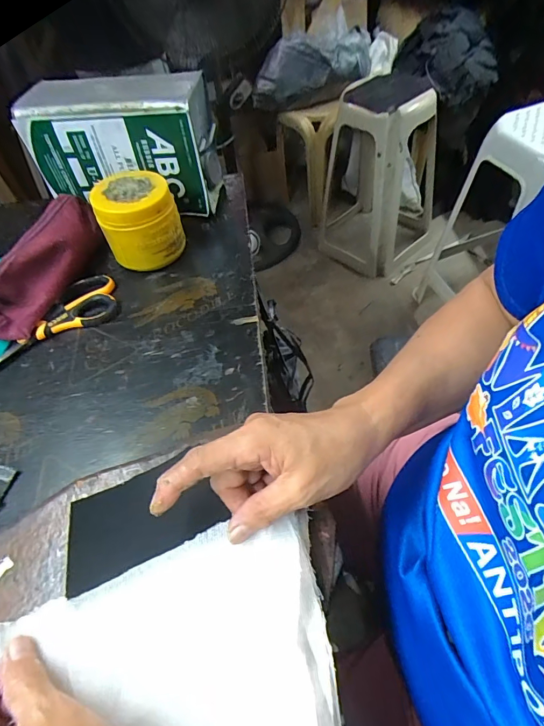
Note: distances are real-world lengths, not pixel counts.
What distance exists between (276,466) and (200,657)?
0.407 ft

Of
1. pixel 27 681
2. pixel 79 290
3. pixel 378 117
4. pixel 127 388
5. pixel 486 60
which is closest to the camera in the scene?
pixel 27 681

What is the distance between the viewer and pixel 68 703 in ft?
0.727

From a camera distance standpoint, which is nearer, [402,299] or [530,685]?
[530,685]

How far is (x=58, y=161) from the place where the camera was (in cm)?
55.4

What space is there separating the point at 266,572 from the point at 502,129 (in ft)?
3.472

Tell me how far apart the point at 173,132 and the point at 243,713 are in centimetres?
56.7

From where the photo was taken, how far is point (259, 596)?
269mm

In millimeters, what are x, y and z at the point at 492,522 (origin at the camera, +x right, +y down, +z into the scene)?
(130, 94, 244)

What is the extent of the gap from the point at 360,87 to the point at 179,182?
92.4cm

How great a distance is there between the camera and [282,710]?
23.5 centimetres

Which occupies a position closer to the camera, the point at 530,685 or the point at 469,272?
the point at 530,685

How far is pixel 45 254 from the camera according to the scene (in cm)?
48.2

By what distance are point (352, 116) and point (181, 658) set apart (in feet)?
4.231

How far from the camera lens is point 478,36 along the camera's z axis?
126.5 centimetres

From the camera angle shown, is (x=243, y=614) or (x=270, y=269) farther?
(x=270, y=269)

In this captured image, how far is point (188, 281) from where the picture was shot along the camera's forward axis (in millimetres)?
517

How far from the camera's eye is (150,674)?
0.251 meters

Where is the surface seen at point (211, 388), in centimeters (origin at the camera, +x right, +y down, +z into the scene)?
(-6.1, 2.5, 41.2)

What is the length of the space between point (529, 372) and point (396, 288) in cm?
131.3

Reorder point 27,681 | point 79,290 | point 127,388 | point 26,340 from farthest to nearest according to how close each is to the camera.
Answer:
point 79,290 > point 26,340 > point 127,388 > point 27,681

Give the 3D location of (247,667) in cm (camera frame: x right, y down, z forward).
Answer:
(-1.5, 18.3, 24.9)

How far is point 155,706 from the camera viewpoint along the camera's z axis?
242 mm
